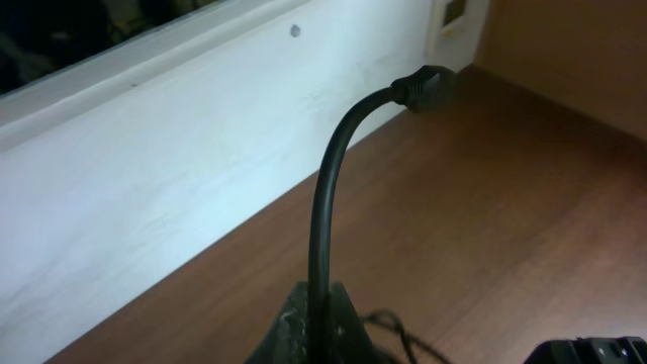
Query: If you measured straight from pixel (514, 281) to pixel (127, 156) with a ruler, what would you get?
A: 64 centimeters
B: 113 centimeters
C: 199 centimeters
D: 353 centimeters
Result: A
Query: Need depth of pixel (285, 202) from the camera.
A: 153 centimeters
B: 71 centimeters
C: 331 centimeters
Result: B
Query: How far are pixel (580, 51) and pixel (285, 202) from each other?
A: 108 centimeters
B: 74 centimeters
Result: B
Query: Is pixel (127, 156) in front of pixel (338, 28), as seen from the camera?
A: Yes
B: No
Result: A
Query: What's the range from the camera to pixel (221, 124)?
A: 78 centimeters
B: 51 centimeters
C: 122 centimeters
Result: B
Query: Please tell me the depth of pixel (580, 51) as seen from the camera.
A: 73 centimeters
B: 180 centimeters
C: 114 centimeters
Result: A
Query: I'm wondering how far pixel (36, 338) is from pixel (338, 28).
A: 70 centimeters
B: 528 centimeters
C: 137 centimeters
D: 269 centimeters
Result: A
Query: Estimate the distance from the camera to pixel (36, 338).
A: 52 centimeters
B: 28 centimeters
Result: A
